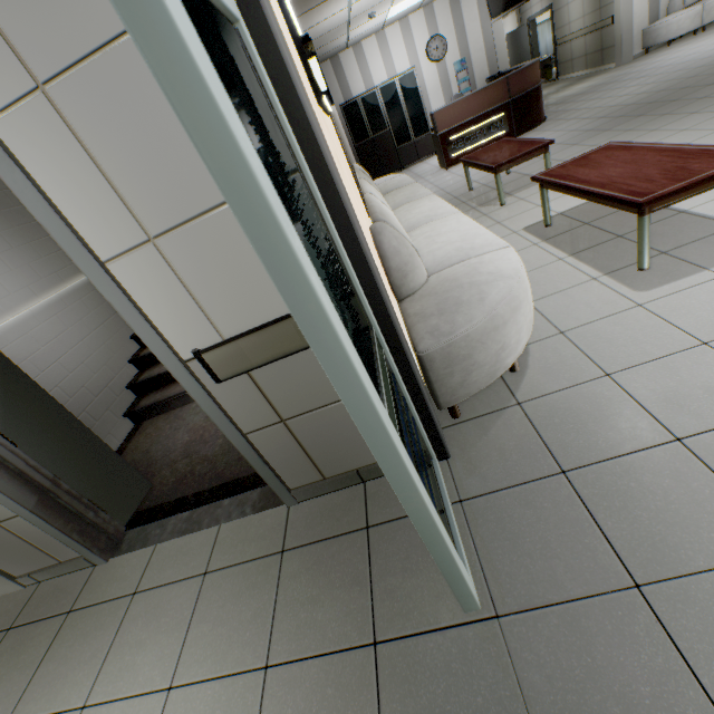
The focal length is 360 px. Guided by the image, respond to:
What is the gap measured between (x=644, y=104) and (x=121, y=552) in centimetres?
931

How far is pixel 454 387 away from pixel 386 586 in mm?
1039

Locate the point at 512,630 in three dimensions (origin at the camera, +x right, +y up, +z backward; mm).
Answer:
(567, -998, -1301)

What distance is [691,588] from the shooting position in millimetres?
1202

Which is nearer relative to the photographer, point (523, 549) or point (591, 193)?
point (523, 549)

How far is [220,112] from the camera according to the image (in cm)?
52

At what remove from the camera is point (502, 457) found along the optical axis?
6.13 feet

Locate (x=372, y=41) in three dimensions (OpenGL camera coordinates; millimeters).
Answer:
(404, 8463, -9586)

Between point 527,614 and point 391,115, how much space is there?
1164cm

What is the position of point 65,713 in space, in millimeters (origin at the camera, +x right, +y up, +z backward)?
(-1409, -1721, -1724)

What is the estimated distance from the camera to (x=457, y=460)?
1966 millimetres

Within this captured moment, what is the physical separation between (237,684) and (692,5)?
16.0 metres

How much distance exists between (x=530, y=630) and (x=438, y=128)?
8.93m

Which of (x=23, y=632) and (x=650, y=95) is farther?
(x=650, y=95)

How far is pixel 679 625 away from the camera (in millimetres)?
1146

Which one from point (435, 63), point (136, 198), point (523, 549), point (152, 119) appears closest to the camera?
point (152, 119)

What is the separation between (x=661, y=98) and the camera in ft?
19.4

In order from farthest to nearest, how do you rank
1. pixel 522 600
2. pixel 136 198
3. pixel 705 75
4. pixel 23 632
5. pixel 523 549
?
pixel 705 75, pixel 23 632, pixel 523 549, pixel 522 600, pixel 136 198

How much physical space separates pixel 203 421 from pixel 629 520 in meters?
3.28

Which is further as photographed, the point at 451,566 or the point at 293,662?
the point at 293,662

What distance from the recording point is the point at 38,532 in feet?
7.46

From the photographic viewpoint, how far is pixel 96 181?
123 centimetres

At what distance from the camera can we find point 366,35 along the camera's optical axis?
9.12m
